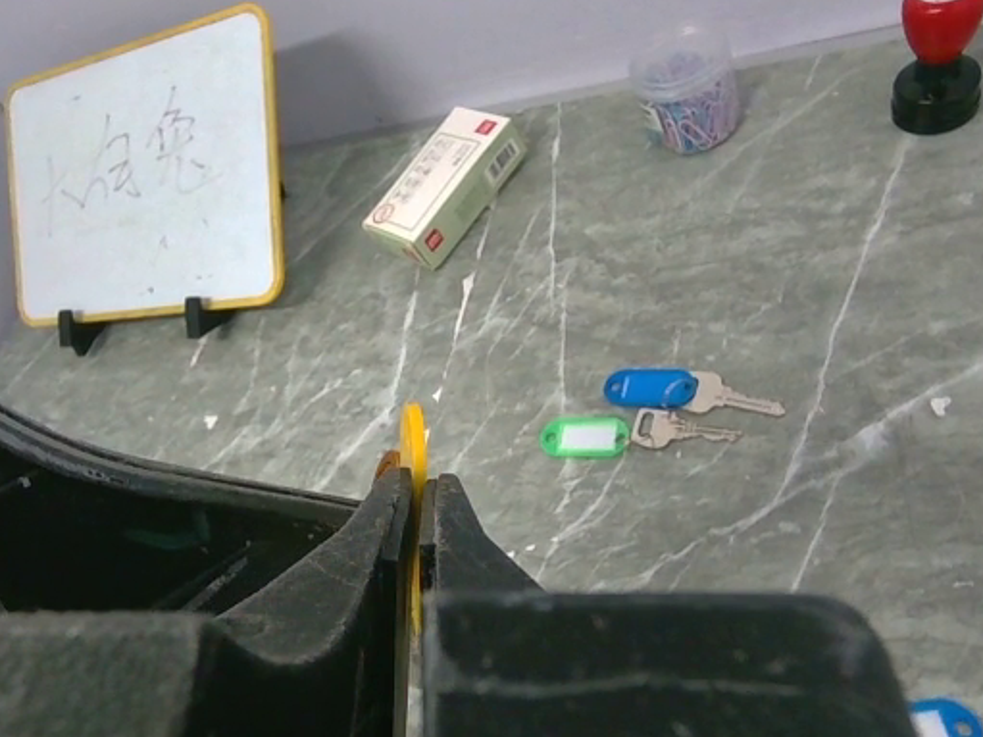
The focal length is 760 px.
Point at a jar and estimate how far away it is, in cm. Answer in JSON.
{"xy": [685, 91], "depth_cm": 43.9}
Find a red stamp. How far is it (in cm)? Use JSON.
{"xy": [941, 27], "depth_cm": 36.1}
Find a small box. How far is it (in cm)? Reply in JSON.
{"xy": [443, 185], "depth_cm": 50.2}
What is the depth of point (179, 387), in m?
0.573
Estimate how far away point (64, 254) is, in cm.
63.4
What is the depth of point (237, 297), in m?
0.549
